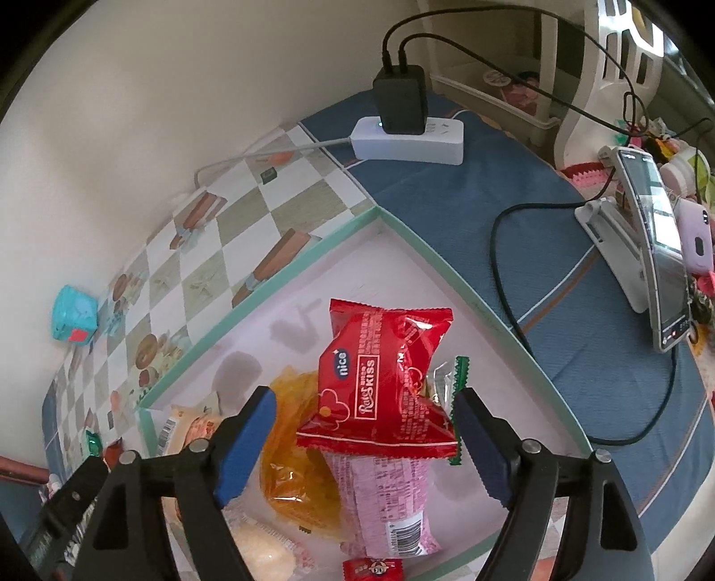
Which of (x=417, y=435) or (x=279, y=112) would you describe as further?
(x=279, y=112)

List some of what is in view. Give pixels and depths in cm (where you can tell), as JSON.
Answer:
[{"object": "small red candy", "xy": [373, 571]}, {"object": "pale round bun", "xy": [264, 554]}, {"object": "pink pack", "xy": [384, 505], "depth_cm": 10.9}]

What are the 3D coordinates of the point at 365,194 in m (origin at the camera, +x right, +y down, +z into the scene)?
(0.003, -0.115, 0.244)

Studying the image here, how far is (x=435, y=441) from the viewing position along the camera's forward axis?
0.366 feet

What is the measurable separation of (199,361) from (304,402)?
0.13m

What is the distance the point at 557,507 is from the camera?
11.9 centimetres

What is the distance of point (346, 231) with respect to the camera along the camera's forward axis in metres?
0.20

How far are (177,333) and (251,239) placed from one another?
0.425ft

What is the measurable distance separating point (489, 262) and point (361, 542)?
0.21 m

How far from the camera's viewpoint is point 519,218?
7.85 inches

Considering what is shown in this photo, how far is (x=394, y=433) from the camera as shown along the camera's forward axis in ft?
0.37

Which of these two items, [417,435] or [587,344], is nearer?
[417,435]

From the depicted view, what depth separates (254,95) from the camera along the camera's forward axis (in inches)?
10.57

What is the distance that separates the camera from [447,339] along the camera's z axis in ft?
0.59

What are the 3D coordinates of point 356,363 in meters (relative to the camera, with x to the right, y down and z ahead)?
(-0.003, 0.021, 0.119)

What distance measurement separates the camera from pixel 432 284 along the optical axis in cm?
19.6

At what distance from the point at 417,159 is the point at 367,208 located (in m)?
0.08

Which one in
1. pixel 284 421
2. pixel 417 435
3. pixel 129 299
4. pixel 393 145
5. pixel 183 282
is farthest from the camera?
pixel 129 299
